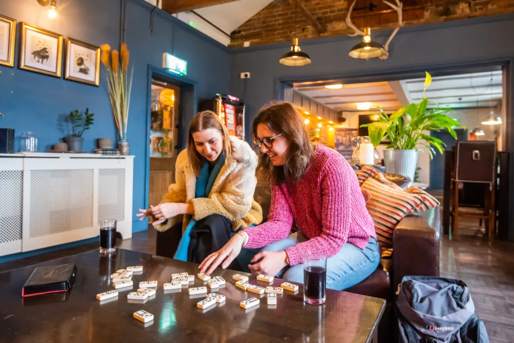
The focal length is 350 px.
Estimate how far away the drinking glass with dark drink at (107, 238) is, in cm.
139.1
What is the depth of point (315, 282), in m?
0.906
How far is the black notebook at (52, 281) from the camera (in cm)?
97.4
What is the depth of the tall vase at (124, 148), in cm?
371.1
